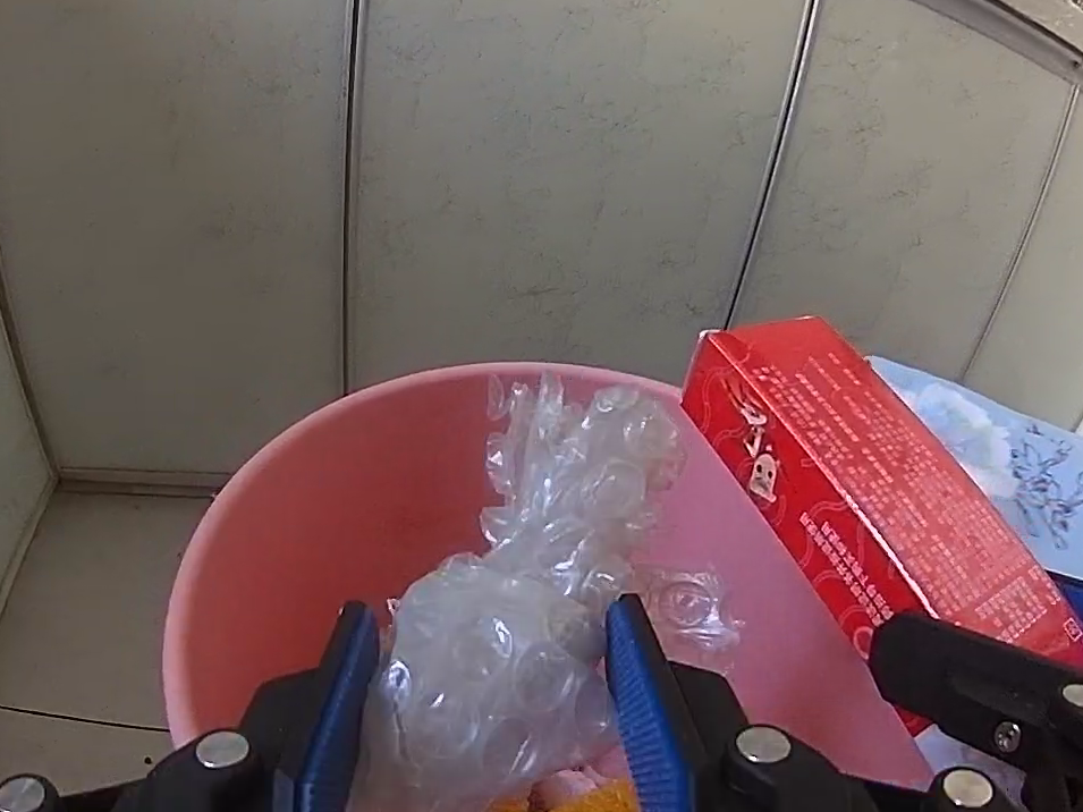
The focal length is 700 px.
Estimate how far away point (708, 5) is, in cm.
49.4
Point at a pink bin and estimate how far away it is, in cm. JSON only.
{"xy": [371, 488], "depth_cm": 24.8}
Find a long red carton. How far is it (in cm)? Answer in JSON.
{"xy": [881, 519], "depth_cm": 12.5}
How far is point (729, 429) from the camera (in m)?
0.16
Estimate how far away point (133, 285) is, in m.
0.61
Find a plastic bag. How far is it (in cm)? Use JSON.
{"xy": [490, 688], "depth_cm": 10.2}
